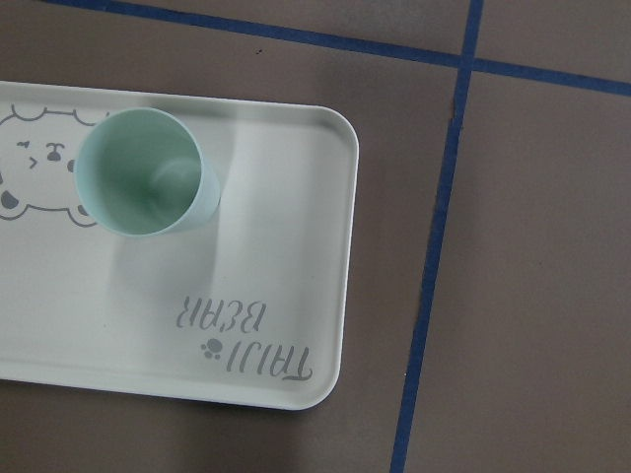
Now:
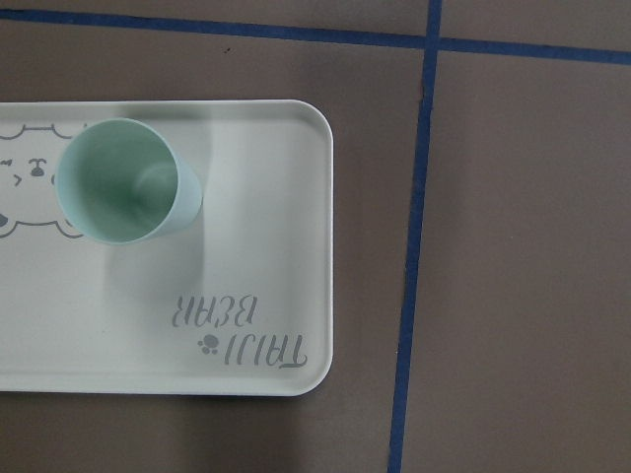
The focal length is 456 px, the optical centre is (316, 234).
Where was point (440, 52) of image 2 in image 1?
[474, 73]
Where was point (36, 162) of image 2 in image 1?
[54, 146]
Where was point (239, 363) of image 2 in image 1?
[241, 370]
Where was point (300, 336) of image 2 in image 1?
[307, 349]
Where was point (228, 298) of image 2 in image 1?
[236, 302]
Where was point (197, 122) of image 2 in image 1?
[221, 121]
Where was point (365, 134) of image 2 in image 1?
[391, 148]
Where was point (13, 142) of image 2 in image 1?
[32, 124]
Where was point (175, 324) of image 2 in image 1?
[180, 325]
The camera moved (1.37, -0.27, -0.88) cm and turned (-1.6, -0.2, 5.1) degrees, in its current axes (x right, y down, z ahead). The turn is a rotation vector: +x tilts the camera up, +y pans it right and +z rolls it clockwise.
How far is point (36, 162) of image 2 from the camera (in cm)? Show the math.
Match in image 1: (54, 146)
Lens distortion: small
Corrected for the turn = (54, 146) rotated by (1.6, 0.2, -5.1) degrees = (47, 157)
Parallax in x = 47 - 36 = 11 px
Pixels from centre = 47 - 316 = -269 px
Depth = (focal length · move right - pixels from centre · move ahead) / parallax = (456 · 1.37 - (-269) · (-0.88)) / 11 = (624.72 - 236.72) / 11 = 388 / 11 = 35.3 cm
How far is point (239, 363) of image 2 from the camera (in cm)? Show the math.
Match in image 1: (241, 370)
Lens distortion: small
Corrected for the turn = (241, 370) rotated by (1.6, 0.2, -5.1) degrees = (255, 362)
Parallax in x = 255 - 239 = 16 px
Pixels from centre = 255 - 316 = -61 px
Depth = (focal length · move right - pixels from centre · move ahead) / parallax = (456 · 1.37 - (-61) · (-0.88)) / 16 = (624.72 - 53.68) / 16 = 571.04 / 16 = 35.7 cm
